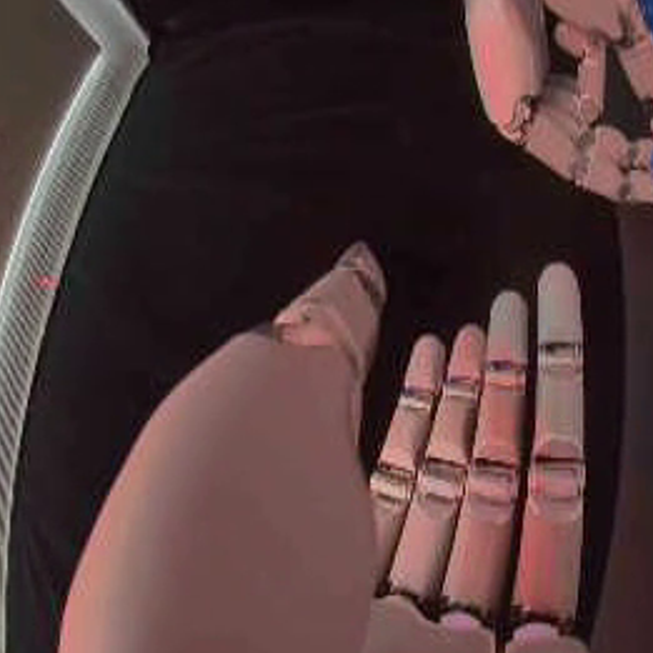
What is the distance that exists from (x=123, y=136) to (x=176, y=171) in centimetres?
51.8

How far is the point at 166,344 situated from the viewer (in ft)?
2.494

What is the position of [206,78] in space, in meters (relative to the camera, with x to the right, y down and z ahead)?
(-0.438, -0.763, 1.129)

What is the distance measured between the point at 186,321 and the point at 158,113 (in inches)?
33.62

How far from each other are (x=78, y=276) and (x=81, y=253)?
3.31 inches

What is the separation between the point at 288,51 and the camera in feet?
3.272

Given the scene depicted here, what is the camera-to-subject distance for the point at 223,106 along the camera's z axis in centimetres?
101.6

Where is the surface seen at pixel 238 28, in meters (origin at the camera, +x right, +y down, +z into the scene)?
(-0.340, -0.985, 1.185)

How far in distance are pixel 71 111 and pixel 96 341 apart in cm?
90.1

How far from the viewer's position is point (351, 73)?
854 mm

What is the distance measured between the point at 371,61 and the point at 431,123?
280 mm

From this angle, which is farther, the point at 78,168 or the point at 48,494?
the point at 78,168

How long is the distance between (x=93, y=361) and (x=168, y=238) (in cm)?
35.9

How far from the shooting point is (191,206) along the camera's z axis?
0.896 meters

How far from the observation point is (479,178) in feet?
2.123

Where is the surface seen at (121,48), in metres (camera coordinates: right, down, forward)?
(-0.927, -1.080, 1.242)

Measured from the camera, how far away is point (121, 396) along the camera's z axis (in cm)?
75.8

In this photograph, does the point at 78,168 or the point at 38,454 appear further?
the point at 78,168

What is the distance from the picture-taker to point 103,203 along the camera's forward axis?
109.5 cm

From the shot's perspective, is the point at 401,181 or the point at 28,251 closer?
the point at 401,181

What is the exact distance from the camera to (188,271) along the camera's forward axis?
0.811m
